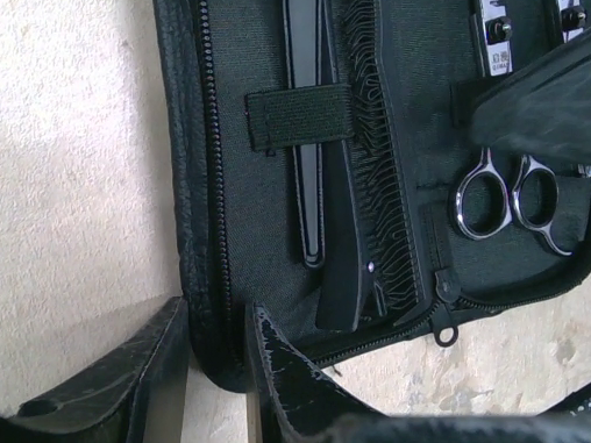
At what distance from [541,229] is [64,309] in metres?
0.180

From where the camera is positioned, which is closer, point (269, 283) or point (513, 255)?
point (269, 283)

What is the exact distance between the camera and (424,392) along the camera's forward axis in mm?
204

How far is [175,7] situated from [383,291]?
0.110 meters

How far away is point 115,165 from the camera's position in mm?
135

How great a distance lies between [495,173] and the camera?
195mm

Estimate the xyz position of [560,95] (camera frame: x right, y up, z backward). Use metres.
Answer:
(0.068, 0.032, -0.136)

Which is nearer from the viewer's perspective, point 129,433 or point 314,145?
point 129,433

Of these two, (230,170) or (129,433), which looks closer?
(129,433)

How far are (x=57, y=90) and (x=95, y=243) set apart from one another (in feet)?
0.139

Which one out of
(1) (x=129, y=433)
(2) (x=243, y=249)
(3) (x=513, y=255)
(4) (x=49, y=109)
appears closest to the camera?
(1) (x=129, y=433)

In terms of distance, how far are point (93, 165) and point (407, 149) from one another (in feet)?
0.336

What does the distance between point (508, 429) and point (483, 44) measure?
179 millimetres

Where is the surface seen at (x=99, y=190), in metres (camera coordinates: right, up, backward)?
(-0.054, 0.009, -0.133)

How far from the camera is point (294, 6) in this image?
148 mm

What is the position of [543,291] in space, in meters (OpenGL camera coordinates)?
(0.102, -0.029, -0.218)

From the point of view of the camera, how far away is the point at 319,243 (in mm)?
159

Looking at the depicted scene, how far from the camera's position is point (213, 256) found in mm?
143

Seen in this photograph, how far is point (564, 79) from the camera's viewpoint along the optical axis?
135 millimetres

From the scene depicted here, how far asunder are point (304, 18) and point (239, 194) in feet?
0.183

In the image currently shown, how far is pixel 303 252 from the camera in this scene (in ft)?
0.514

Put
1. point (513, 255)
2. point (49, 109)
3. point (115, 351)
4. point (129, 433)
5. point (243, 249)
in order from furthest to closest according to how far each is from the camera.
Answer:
point (513, 255), point (243, 249), point (49, 109), point (115, 351), point (129, 433)

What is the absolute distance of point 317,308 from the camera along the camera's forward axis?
16.4cm
